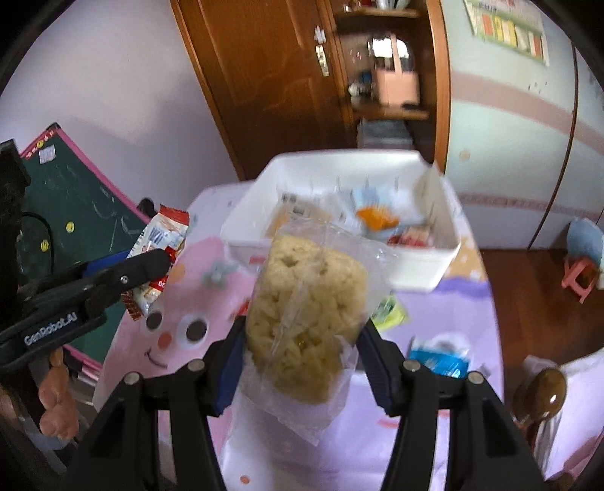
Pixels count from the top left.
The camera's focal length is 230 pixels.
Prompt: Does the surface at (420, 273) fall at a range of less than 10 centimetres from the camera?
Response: No

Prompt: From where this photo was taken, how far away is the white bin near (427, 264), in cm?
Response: 23.2 centimetres or so.

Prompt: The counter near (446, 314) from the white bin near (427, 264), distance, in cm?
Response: roughly 8.2 centimetres

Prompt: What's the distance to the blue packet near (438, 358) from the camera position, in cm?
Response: Maybe 20.1 centimetres.

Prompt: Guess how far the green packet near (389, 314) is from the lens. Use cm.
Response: That's 25.8 centimetres.

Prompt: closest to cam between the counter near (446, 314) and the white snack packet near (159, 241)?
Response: Pretty sure it's the white snack packet.

